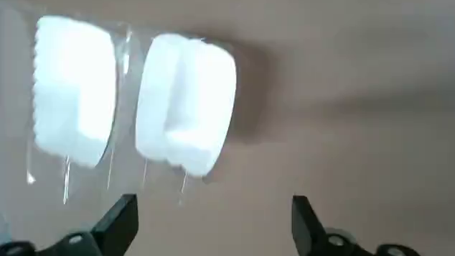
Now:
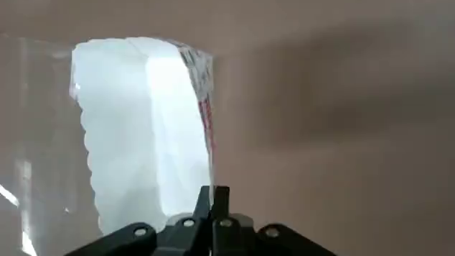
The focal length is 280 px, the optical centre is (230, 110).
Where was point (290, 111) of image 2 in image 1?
[321, 102]
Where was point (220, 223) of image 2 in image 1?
on the gripper
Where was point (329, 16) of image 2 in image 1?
[365, 9]
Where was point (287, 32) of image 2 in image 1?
[322, 24]
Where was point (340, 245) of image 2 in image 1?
[364, 233]
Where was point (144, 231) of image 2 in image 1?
on the gripper
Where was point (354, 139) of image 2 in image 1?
[384, 131]
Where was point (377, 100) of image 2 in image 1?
[409, 93]
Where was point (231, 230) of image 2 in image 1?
on the gripper
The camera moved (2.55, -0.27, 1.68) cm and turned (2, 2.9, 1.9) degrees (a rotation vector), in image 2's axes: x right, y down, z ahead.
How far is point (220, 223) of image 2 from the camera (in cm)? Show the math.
Same point in image 1: it moves with the camera, so can't triangulate
Depth by eye ≈ 11.1 cm
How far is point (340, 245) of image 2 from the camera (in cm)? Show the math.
Same point in image 1: (364, 233)
Lens distortion: small
Corrected for the turn = (364, 233) rotated by (-2, -2.9, -1.9) degrees = (353, 238)
Parallax in x = 353 − 340 = 13 px
Pixels from centre = 353 − 230 = 123 px
Depth = (focal length × move right − pixels from centre × move ahead) ÷ parallax = (280 × 2.55 − 123 × 1.68) ÷ 13 = (714 − 206.64) ÷ 13 = 507.36 ÷ 13 = 39.0 cm
